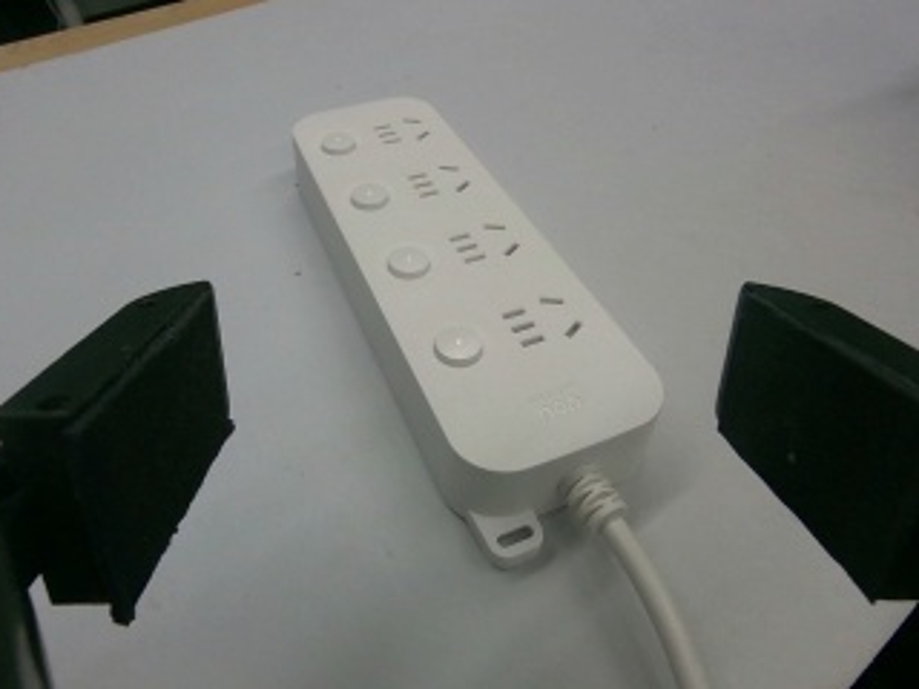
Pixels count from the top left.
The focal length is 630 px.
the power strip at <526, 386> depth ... 18.3 centimetres
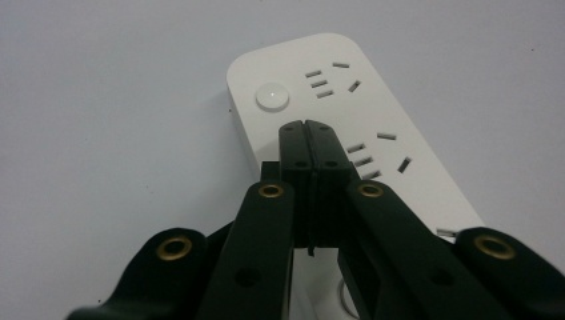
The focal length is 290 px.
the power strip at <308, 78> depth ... 13.6 centimetres
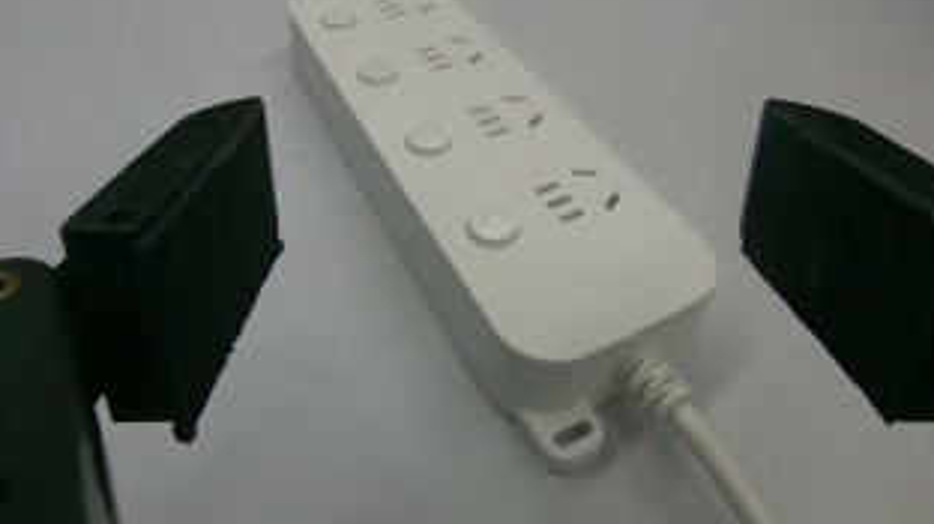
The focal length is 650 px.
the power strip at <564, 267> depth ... 17.4 centimetres
